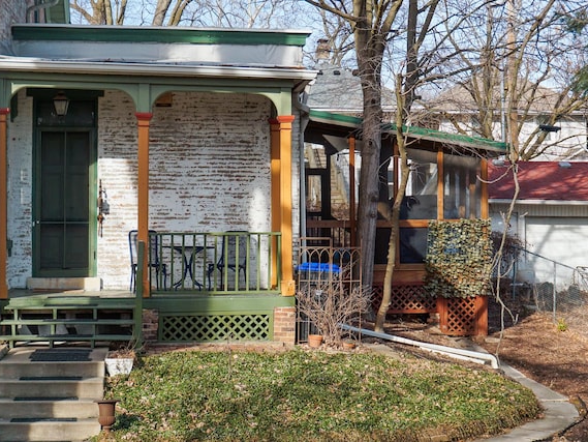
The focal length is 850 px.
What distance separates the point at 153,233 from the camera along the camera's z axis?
36.6ft

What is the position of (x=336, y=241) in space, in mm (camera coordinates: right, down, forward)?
(721, 351, 14372)

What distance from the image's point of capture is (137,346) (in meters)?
10.3

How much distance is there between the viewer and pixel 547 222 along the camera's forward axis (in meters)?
19.8

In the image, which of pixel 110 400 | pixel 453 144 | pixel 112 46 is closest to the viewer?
pixel 110 400

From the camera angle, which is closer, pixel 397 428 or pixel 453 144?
pixel 397 428

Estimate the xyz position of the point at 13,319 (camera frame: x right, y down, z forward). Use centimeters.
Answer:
(-350, 123, 1059)

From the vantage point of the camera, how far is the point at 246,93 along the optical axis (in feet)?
39.1

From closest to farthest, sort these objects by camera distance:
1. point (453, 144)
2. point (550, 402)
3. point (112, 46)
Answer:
1. point (550, 402)
2. point (112, 46)
3. point (453, 144)

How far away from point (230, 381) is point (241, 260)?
3.11 metres

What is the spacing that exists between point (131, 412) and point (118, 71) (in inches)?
174

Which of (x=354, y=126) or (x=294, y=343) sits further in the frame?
(x=354, y=126)

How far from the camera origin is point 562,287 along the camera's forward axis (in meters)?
19.3

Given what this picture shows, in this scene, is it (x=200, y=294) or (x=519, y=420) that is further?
(x=200, y=294)

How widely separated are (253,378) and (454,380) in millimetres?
2398

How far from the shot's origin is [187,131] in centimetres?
1246

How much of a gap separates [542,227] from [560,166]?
3.23m

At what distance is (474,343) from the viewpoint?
14089mm

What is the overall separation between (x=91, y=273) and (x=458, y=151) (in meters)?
6.51

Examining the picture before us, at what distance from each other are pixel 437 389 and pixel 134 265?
450 cm

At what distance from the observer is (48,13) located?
1583 centimetres

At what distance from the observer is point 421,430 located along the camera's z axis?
27.9 ft

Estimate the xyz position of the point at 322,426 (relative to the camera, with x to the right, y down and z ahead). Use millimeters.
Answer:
(290, 2058, 8460)
